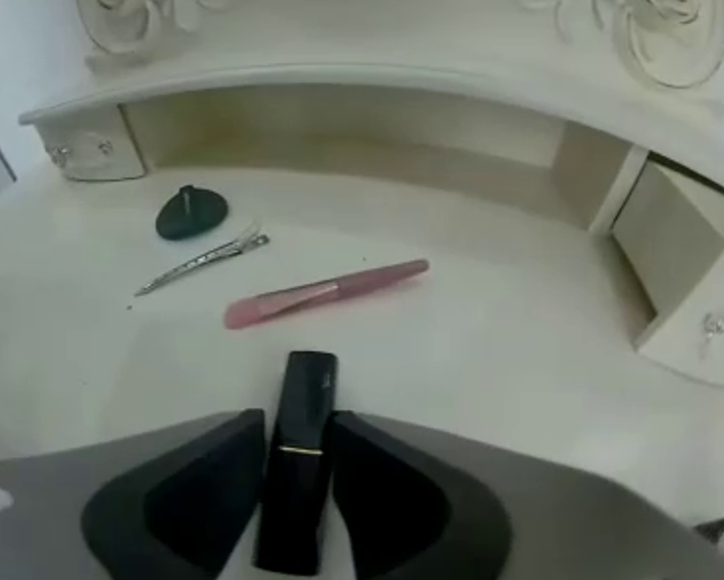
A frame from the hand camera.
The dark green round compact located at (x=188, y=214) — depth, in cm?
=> 17.7 cm
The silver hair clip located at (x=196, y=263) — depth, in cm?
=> 16.5 cm
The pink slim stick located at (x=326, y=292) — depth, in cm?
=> 15.4 cm
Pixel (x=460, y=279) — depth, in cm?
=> 16.8 cm
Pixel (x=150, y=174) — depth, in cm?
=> 22.0 cm
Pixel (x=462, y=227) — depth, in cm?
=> 18.8 cm
